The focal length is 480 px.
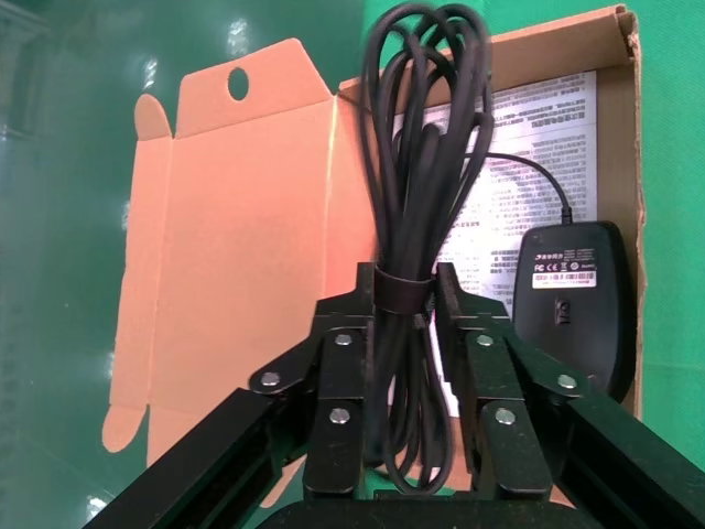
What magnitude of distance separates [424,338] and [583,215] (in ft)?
0.452

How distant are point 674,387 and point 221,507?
22.0 centimetres

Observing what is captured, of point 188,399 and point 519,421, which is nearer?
point 519,421

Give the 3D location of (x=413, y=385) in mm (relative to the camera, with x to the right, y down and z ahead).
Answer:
(21, 41, 163)

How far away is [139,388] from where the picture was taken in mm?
420

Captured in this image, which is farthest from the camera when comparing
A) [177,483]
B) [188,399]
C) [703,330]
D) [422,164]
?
[188,399]

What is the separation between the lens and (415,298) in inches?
6.11

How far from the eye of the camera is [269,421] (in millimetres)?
100

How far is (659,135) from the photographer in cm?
22.9

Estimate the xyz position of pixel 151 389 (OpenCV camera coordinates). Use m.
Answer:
(-0.169, 0.106, 0.412)

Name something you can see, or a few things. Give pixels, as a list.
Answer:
- data cable (422,144)

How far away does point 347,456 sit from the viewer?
3.32 inches

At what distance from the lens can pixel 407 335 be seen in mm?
160

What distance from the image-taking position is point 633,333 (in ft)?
0.663

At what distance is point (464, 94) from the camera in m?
0.144

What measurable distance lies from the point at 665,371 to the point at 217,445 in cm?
22.0

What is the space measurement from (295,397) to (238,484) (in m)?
0.022
